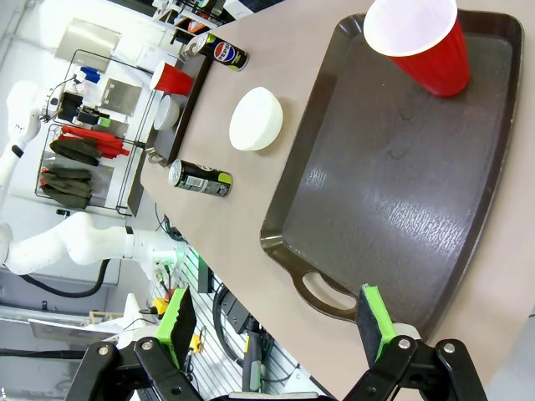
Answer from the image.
1. After spinning the image half a turn, is the tray at (381, 200) on the left-hand side?
Yes
2. Pulling the tray at (381, 200) to centre it in the picture: is the leading edge its left or right side?
Left
